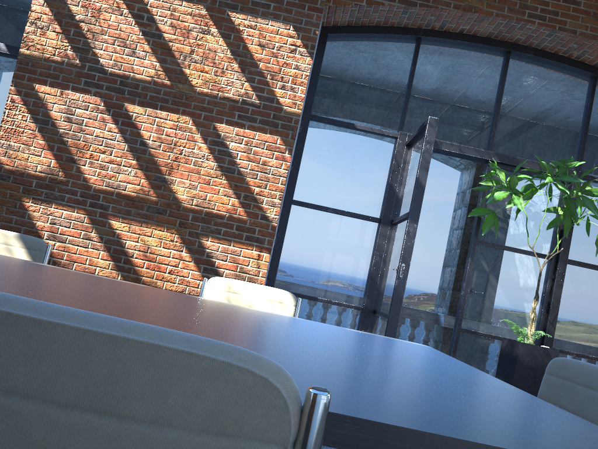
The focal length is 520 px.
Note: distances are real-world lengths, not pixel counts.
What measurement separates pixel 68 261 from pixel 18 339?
13.6ft

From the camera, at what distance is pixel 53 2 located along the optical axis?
438cm

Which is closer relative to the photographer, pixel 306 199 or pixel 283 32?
pixel 283 32

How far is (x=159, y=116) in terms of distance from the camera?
435 cm

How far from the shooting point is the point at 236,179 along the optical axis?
4.33 meters

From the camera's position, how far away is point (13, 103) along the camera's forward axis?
4.32m

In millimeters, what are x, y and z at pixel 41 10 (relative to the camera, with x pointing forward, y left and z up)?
(4376, 2181, 1985)

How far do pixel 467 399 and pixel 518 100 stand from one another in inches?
177

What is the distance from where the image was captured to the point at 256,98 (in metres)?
4.38

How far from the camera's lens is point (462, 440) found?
77cm

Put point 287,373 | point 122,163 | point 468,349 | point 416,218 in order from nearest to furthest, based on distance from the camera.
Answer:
point 287,373, point 416,218, point 122,163, point 468,349

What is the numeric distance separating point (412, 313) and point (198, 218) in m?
4.79

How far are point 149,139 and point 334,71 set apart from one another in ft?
6.08

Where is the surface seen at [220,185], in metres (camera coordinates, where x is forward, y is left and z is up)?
(4.33, 0.66, 0.50)

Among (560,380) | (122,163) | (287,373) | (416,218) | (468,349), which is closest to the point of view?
(287,373)

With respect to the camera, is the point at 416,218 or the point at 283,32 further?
the point at 283,32

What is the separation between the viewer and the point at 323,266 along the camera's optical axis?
4792 millimetres

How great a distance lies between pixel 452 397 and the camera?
1143mm

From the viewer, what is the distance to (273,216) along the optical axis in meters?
4.32

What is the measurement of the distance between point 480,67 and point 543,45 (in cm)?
59

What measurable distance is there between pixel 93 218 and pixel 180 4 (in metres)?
1.96

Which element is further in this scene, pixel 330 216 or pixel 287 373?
pixel 330 216

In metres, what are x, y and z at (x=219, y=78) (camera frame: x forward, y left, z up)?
(4.38, 0.67, 1.41)
